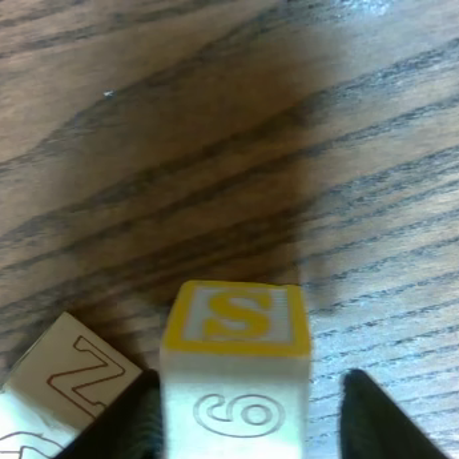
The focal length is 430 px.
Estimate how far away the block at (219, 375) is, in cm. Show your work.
Physical span ≈ 2.7 cm
Endpoints: (160, 373), (307, 380)
Span in pixels = √((307 - 160)² + (380 - 373)²) = 147 px
Depth = focal length · physical span / span in pixels = 430 · 2.7 / 147 = 7.9 cm
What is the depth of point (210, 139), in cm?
9.7
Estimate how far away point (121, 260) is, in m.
0.11
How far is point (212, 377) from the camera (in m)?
0.08
